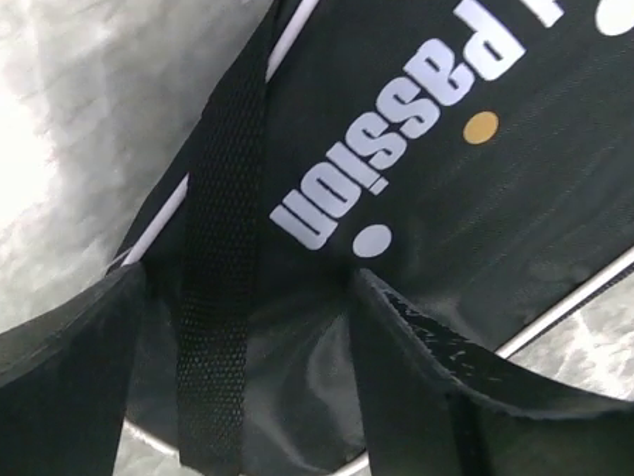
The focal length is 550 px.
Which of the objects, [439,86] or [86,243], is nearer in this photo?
[439,86]

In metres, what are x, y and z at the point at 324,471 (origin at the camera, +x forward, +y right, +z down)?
(0.182, 0.002, 0.075)

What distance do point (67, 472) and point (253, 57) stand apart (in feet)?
0.299

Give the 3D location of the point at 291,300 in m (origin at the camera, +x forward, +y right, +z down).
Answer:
(0.151, -0.007, 0.017)

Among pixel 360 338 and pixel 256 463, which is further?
pixel 256 463

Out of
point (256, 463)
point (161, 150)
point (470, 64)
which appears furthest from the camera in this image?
point (256, 463)

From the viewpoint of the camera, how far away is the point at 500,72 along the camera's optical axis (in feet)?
0.420

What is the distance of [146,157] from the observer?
0.485 ft

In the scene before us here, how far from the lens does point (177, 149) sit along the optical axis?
0.149 meters

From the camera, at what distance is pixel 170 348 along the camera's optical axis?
0.502 ft

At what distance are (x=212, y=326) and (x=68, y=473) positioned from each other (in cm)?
5.7

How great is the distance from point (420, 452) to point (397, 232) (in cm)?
7.3

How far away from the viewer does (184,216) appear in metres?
0.136

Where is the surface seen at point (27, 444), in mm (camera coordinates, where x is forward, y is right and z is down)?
(76, -41, 29)

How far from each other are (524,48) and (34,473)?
0.414ft

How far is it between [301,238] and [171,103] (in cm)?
4.9

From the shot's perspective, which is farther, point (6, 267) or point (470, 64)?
point (6, 267)

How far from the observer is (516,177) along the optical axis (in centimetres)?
14.4

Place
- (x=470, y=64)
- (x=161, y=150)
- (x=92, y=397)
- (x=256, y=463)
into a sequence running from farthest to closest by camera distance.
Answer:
(x=256, y=463)
(x=161, y=150)
(x=470, y=64)
(x=92, y=397)

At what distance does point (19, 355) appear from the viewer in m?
0.082

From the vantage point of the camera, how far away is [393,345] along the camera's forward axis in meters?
0.097

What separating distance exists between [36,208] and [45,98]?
0.032 metres

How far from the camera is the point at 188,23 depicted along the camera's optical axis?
13.3 cm
